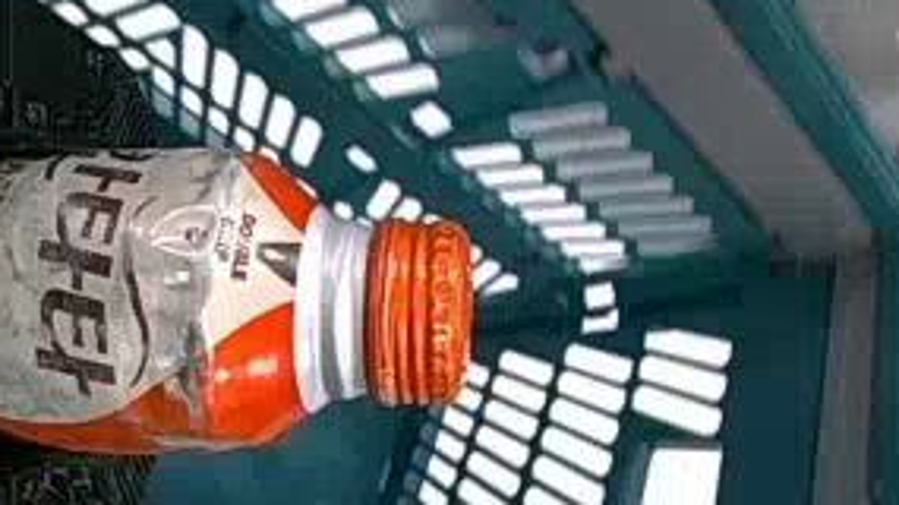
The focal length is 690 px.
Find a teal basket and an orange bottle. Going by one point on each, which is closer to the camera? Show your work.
Teal basket: at (499, 89), depth: about 22.5 cm
Orange bottle: at (121, 301), depth: about 12.3 cm
Compare the depths: 12.3 < 22.5
Closer to the camera: orange bottle
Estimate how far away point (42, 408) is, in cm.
13.1
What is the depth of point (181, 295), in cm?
12.1
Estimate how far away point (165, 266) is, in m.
0.122
